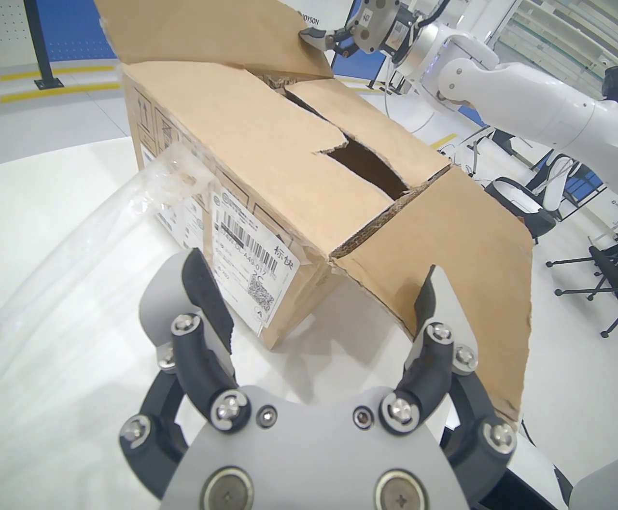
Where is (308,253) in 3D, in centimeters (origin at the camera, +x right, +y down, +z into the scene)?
(-0.3, -0.1, 13.6)

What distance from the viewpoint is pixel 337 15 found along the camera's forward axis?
238.9 cm

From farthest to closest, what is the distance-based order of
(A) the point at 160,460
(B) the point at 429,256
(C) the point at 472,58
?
1. (C) the point at 472,58
2. (B) the point at 429,256
3. (A) the point at 160,460

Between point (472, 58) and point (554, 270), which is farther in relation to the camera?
point (554, 270)

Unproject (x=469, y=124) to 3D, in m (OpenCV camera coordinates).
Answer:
(3.455, -2.927, 4.986)

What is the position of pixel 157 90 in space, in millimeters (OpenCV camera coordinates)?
(-124, -129, 171)

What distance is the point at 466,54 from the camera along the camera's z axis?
0.281m

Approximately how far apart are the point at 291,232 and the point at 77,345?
0.718 feet

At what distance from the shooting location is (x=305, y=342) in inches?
10.36

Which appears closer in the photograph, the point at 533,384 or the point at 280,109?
the point at 280,109

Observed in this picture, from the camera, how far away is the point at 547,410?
1.154 metres

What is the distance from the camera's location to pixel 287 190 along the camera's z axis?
15.0cm

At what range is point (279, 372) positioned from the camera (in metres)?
0.234

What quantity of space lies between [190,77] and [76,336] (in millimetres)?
250

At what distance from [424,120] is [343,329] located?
4784 millimetres

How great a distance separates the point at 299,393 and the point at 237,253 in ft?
0.511

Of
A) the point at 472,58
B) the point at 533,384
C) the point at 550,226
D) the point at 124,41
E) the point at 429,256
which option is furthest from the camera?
the point at 550,226

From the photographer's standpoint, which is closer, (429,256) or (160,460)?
(160,460)

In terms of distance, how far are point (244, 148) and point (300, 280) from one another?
9.5 centimetres

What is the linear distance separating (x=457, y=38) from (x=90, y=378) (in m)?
0.552

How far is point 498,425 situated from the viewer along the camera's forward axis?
6.7cm

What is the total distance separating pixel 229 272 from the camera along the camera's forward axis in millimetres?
203

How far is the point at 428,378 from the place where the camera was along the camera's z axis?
0.227ft
